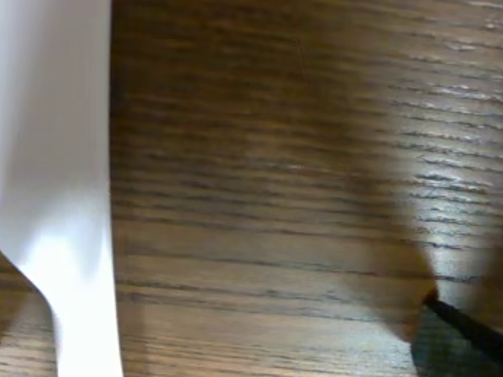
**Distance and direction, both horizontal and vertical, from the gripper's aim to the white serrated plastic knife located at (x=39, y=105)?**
2.5 centimetres to the left; 4.7 centimetres up

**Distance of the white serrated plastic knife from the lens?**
7.5 centimetres

